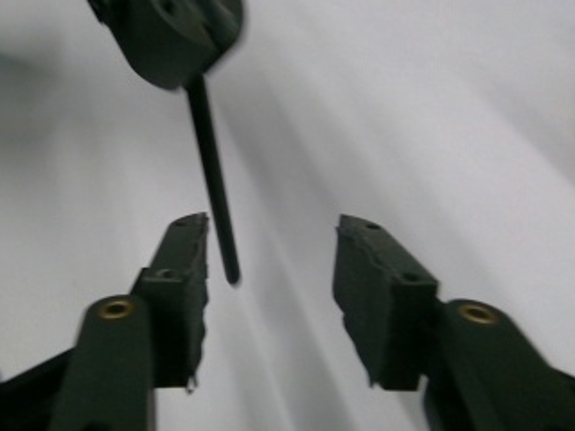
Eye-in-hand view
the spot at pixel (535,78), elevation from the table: 0 millimeters.
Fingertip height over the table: 60 millimeters.
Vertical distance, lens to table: 159 millimeters.
